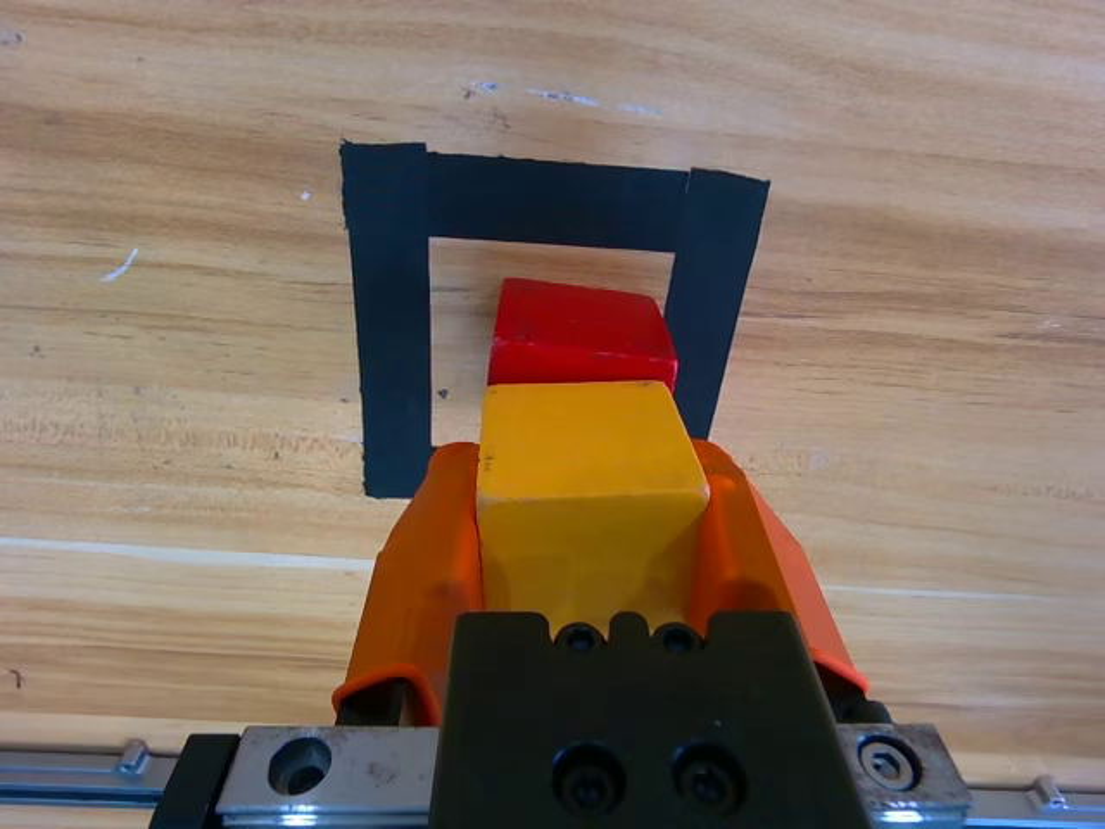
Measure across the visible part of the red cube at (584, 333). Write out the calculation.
Physical size ≈ 3.9 cm
Edge pixels: (494, 331), (668, 336)
Apparent size = √((668 - 494)² + (336 - 331)²) = 174 px
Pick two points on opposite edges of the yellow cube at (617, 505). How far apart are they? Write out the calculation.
Physical size ≈ 3.9 cm
Edge pixels: (477, 509), (706, 503)
Apparent size = √((706 - 477)² + (509 - 503)²) = 229 px
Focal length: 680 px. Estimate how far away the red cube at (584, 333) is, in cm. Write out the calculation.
Distance from the camera = focal length · physical size / apparent size = 680 · 3.9 / 174 = 15.2 cm
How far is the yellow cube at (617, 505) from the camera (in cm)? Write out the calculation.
Distance from the camera = focal length · physical size / apparent size = 680 · 3.9 / 229 = 11.6 cm
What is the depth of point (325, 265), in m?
0.173
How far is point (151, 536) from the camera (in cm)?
21.9
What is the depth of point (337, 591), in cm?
23.2
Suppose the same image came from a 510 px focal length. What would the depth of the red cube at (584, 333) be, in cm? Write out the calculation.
Distance from the camera = focal length · physical size / apparent size = 510 · 3.9 / 174 = 11.4 cm
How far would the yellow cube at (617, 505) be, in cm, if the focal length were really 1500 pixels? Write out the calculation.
Distance from the camera = focal length · physical size / apparent size = 1500 · 3.9 / 229 = 25.5 cm
